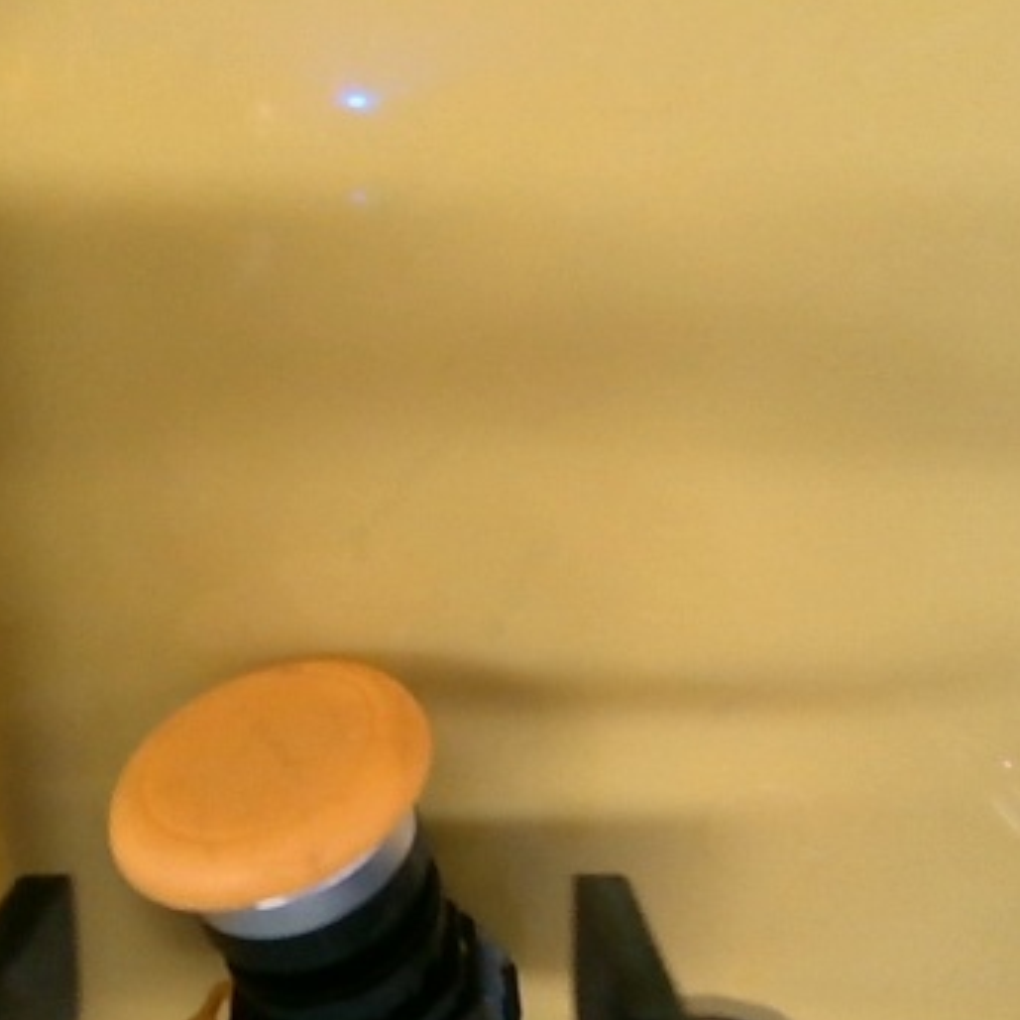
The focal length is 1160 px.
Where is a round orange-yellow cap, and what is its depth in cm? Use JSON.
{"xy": [289, 768], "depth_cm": 13.0}
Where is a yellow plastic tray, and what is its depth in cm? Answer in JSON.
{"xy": [679, 289], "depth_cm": 13.2}
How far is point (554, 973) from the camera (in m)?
0.174
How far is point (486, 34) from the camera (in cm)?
12.1
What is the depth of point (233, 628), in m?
0.150
